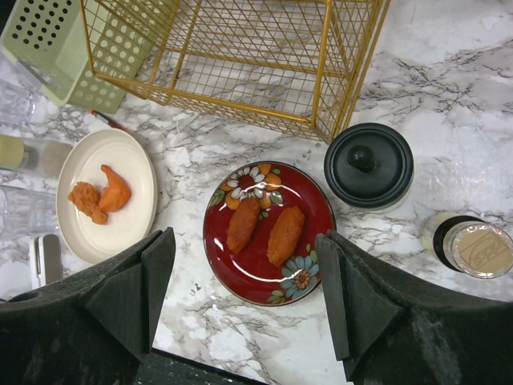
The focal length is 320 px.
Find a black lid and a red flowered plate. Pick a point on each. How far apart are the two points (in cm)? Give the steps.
Black lid: pixel (369, 158), depth ≈ 19.1 cm
Red flowered plate: pixel (280, 186), depth ≈ 35.5 cm
Offset in the image plane ≈ 4.5 cm
Depth offset = 35.5 - 19.1 = 16.4 cm
Total distance = sqrt(offset in the image plane^2 + depth offset^2) = sqrt(4.5^2 + 16.4^2) = 17.0 cm
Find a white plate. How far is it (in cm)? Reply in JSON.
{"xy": [94, 242], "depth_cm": 48.0}
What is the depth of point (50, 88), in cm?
43.4
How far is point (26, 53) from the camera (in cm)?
51.0
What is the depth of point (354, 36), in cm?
33.9
